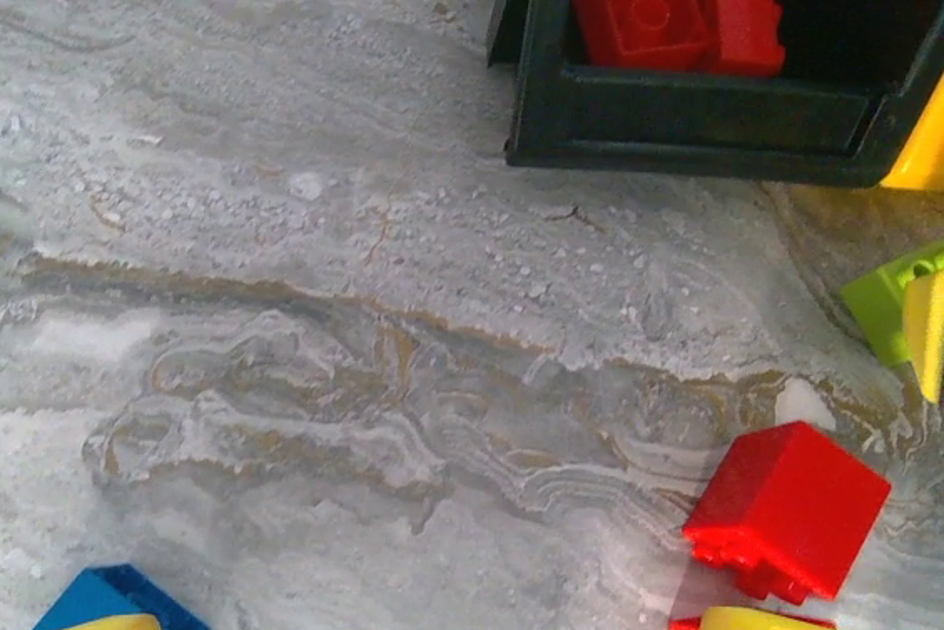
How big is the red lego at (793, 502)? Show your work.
Actual size: about 5.1 cm
Endpoints: (742, 590), (831, 439)
Apparent size = sqrt((831 - 742)^2 + (590 - 439)^2) = 175 px
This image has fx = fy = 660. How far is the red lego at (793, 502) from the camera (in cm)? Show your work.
Distance = focal length * actual size / apparent size = 660 * 5.1 / 175 = 19.2 cm
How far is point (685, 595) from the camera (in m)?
0.200
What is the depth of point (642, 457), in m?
0.207
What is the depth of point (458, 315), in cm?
21.1
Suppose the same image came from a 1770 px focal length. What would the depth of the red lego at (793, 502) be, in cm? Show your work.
Distance = focal length * actual size / apparent size = 1770 * 5.1 / 175 = 51.6 cm
